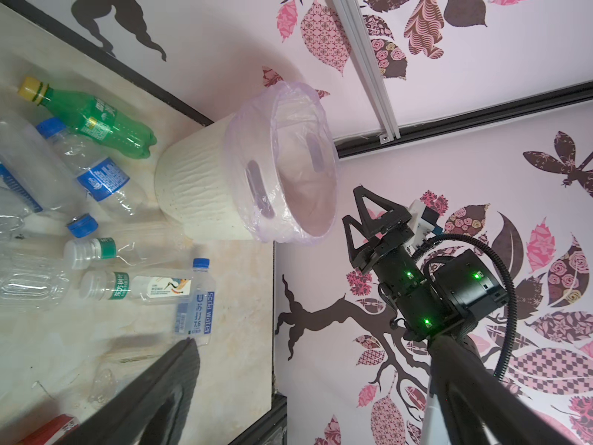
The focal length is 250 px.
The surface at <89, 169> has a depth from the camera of 377 mm.
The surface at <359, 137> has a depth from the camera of 791 mm.
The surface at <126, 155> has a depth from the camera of 454 mm.
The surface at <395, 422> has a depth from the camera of 648 mm.
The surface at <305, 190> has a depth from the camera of 597 mm.
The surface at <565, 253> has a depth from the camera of 520 mm.
